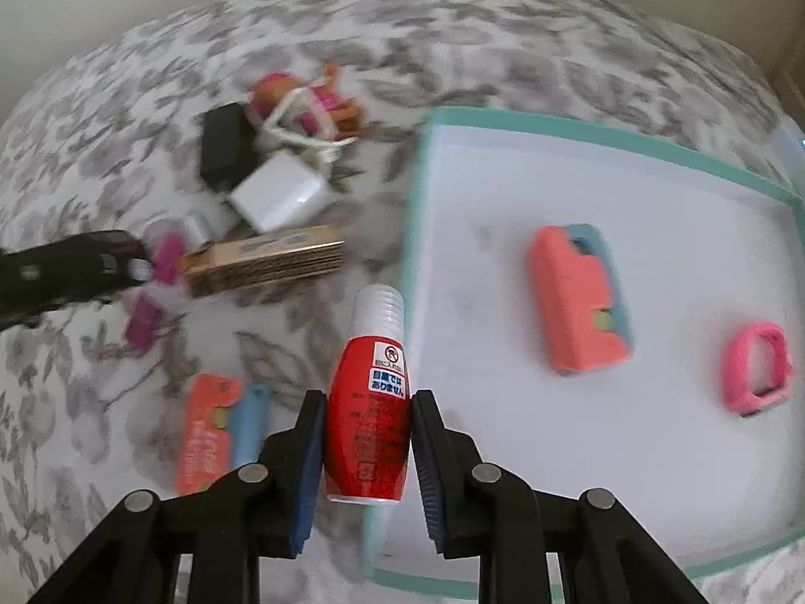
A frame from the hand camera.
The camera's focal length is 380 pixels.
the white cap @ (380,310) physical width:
1.7 cm.
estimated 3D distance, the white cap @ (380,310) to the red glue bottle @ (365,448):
4.7 cm.
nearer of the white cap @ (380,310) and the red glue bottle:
The red glue bottle.
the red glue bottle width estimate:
2.3 cm.
